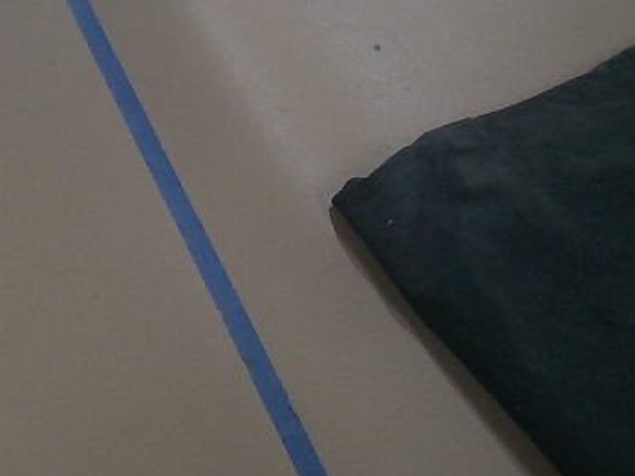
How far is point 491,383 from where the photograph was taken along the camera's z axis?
0.340 m

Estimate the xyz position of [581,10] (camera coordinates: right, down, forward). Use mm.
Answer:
(128, -111, 444)

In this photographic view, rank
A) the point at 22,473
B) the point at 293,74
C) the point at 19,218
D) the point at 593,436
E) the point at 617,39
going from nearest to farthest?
the point at 22,473 → the point at 593,436 → the point at 19,218 → the point at 293,74 → the point at 617,39

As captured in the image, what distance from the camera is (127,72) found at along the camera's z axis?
40.2cm

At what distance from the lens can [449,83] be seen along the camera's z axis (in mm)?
415

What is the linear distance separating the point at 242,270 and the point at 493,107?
0.144 m

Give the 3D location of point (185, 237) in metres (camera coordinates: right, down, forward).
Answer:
(-0.056, -0.001, 0.361)

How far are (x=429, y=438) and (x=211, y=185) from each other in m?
0.142

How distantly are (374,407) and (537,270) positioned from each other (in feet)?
0.297

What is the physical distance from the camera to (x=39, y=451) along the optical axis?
31.0 cm

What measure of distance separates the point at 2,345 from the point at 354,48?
216mm

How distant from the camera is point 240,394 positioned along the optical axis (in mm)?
328

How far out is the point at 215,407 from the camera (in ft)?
1.066

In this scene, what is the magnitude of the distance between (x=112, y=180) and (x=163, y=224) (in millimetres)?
33

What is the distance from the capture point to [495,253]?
1.195 ft

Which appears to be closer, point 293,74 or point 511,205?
point 511,205

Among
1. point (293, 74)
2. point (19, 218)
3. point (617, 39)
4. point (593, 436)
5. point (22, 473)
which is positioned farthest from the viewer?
point (617, 39)

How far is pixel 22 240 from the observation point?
1.160ft

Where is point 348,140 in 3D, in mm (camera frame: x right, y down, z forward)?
(14, -44, 394)

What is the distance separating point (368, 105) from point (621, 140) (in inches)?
4.39

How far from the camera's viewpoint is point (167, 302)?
0.345 m

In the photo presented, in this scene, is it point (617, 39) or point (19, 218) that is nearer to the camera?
point (19, 218)

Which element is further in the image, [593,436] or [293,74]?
[293,74]
